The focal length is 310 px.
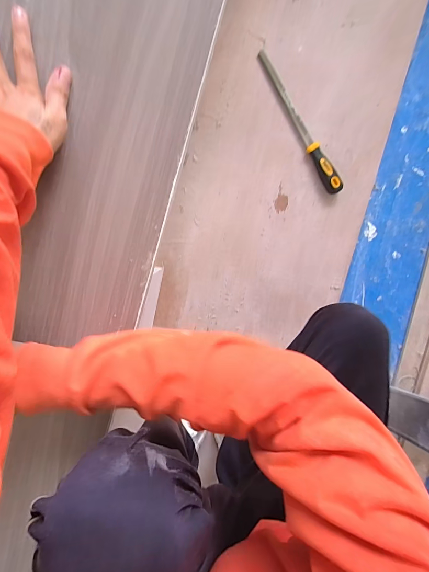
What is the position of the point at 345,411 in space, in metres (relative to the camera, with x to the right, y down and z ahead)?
(0.098, 0.095, 0.230)

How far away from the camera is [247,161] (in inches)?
24.12

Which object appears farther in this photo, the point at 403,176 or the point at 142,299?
the point at 403,176

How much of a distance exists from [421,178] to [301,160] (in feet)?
0.966

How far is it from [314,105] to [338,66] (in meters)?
0.086

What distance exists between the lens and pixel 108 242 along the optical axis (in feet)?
1.067

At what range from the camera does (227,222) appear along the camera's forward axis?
24.51 inches

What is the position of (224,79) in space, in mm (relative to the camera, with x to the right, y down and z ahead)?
(19, -397, 588)

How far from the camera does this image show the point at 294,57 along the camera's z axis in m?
0.597

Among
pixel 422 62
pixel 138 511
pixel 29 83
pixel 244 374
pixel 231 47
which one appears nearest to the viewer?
pixel 138 511

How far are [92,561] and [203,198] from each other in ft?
1.825

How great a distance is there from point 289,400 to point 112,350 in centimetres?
15.7

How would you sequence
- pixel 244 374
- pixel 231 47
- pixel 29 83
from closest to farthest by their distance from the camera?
pixel 244 374 < pixel 29 83 < pixel 231 47

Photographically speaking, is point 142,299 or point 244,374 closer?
point 244,374

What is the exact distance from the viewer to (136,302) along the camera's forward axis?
13.31 inches

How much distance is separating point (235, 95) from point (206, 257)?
31.9 cm

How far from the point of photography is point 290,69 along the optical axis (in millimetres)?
600

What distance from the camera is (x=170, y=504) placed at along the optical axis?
0.201 meters

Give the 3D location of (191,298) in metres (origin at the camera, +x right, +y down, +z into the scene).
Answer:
(-0.049, 0.027, 0.642)

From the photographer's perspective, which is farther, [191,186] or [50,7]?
[191,186]

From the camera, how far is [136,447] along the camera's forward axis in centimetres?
23.7

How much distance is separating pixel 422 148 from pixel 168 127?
644mm

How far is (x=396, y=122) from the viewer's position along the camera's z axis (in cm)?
65.1
